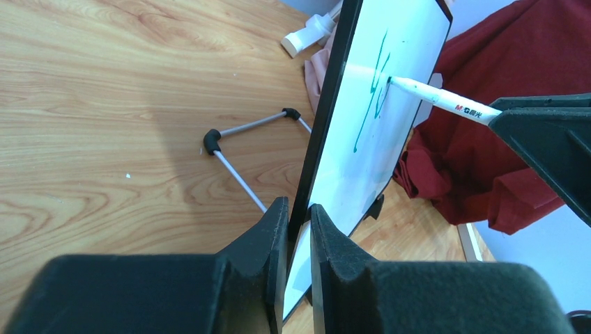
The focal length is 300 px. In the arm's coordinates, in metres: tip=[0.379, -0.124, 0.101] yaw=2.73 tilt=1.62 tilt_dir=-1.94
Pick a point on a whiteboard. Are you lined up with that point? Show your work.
Whiteboard: pixel (396, 29)
Going straight down, the gripper lands at: (299, 207)
Offset right in the image ≈ -0.004 m
Offset up in the image ≈ 0.064 m
Image right, in the arm's axes = (cos(yaw), sin(yaw)) = (cos(2.73), sin(2.73)) = (-0.916, 0.400)
Image up, in the arm's axes = (-sin(yaw), cos(yaw)) = (-0.400, -0.916)
Move = offset right * image right + offset up * image up = -0.004 * (-0.916, 0.400) + 0.064 * (-0.400, -0.916) = (-0.022, -0.060) m
Goal = tip + move = (0.379, -0.124) + (-0.022, -0.060) = (0.357, -0.184) m
Distance to move = sqrt((-0.022)^2 + (-0.060)^2) = 0.064 m
Lined up (within 0.02 m)? 0.064 >= 0.02, so no
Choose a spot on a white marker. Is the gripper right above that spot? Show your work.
White marker: pixel (477, 111)
Going straight down, the gripper lands at: (299, 207)
Offset right in the image ≈ 0.060 m
Offset up in the image ≈ 0.050 m
Image right, in the arm's axes = (cos(yaw), sin(yaw)) = (cos(2.73), sin(2.73)) = (-0.916, 0.400)
Image up, in the arm's axes = (-sin(yaw), cos(yaw)) = (-0.400, -0.916)
Move = offset right * image right + offset up * image up = 0.060 * (-0.916, 0.400) + 0.050 * (-0.400, -0.916) = (-0.075, -0.022) m
Goal = tip + move = (0.379, -0.124) + (-0.075, -0.022) = (0.304, -0.146) m
Distance to move = sqrt((-0.075)^2 + (-0.022)^2) = 0.078 m
Lined up (within 0.02 m)? 0.078 >= 0.02, so no
